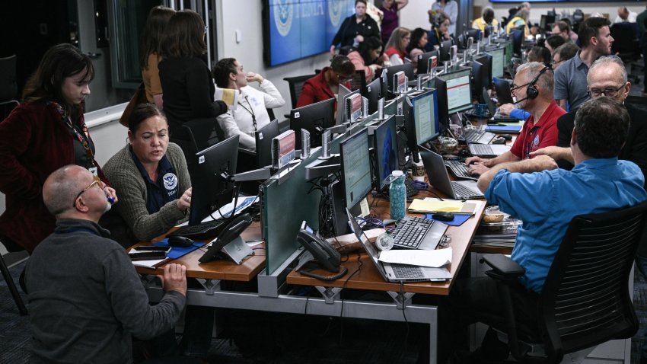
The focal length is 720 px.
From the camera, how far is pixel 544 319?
7.98ft

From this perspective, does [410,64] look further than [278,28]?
No

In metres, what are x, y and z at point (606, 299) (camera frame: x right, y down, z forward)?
(1.00, 0.42, 2.57)

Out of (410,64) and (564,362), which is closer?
(564,362)

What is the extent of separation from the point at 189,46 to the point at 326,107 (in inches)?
44.6

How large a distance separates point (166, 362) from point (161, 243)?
645mm

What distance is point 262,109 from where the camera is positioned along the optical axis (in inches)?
201

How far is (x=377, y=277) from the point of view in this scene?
2561mm

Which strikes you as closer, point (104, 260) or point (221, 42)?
point (104, 260)

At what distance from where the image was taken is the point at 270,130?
3422 mm

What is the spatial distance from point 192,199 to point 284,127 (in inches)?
235

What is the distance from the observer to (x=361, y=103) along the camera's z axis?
3623 millimetres

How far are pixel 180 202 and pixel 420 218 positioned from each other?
3.42ft

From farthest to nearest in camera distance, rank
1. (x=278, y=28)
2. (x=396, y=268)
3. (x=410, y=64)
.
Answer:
(x=278, y=28) > (x=410, y=64) > (x=396, y=268)

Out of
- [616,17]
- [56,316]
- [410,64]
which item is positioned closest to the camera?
[56,316]

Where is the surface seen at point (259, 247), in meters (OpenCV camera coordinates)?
(-0.25, 0.26, 2.90)

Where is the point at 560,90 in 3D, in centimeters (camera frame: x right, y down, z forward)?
(170, -66, 519)

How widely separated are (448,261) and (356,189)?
537 mm

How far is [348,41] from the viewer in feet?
30.9

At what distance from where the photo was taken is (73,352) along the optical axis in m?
2.21

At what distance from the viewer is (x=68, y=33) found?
5500 millimetres

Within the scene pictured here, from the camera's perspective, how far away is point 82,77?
10.7ft

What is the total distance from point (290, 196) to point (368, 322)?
3.80ft
